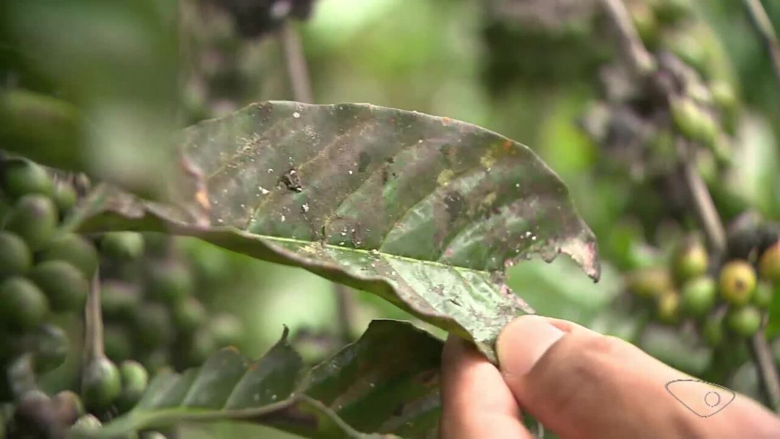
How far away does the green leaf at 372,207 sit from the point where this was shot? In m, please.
0.260
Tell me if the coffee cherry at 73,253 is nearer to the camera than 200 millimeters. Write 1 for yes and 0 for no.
0
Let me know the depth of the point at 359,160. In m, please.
0.259
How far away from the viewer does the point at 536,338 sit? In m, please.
0.252
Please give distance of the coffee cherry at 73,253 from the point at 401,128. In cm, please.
9.3
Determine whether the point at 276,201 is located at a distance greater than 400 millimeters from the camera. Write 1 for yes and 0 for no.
0
